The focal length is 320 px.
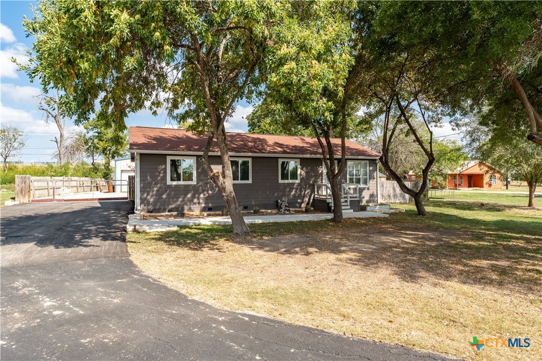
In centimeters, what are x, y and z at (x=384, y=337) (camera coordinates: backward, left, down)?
(-347, -124, 173)

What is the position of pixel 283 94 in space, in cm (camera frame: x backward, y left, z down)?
(-755, -29, -204)

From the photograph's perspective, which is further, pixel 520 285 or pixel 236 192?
pixel 236 192

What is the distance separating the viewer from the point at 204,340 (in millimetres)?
3373

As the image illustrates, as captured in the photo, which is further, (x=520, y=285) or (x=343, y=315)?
(x=520, y=285)

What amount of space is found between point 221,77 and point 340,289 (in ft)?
24.5

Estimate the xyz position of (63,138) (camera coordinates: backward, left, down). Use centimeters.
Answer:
(-3597, 2363, -479)

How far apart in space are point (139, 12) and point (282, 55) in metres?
3.10

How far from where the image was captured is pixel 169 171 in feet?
44.3

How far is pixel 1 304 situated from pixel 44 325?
1.21 meters

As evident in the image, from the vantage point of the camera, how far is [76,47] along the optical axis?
6371mm

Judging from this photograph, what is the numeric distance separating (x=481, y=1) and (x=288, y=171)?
10576 mm

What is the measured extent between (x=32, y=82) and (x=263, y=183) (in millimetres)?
10281

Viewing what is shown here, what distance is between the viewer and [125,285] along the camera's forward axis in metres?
5.11

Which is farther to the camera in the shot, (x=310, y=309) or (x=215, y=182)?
(x=215, y=182)

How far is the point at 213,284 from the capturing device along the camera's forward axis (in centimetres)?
529

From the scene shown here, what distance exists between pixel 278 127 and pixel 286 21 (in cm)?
2321

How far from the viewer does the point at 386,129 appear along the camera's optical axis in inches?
583

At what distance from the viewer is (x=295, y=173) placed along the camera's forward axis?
16.1m

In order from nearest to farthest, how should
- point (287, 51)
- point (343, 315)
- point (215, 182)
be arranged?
point (343, 315)
point (287, 51)
point (215, 182)

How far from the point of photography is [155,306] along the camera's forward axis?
429 centimetres

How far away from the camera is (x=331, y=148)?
12.6 metres

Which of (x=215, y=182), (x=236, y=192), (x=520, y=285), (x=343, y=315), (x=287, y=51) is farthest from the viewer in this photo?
(x=236, y=192)
